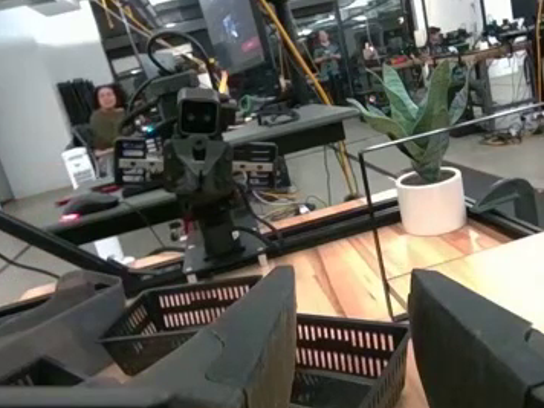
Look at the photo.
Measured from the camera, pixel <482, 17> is 487.4 cm away.
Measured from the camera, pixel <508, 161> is 374.7 cm away.
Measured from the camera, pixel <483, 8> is 477.9 cm away.
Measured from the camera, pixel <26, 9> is 513.3 cm away.
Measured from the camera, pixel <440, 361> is 8.5 cm away.
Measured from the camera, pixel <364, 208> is 83.2 cm away.
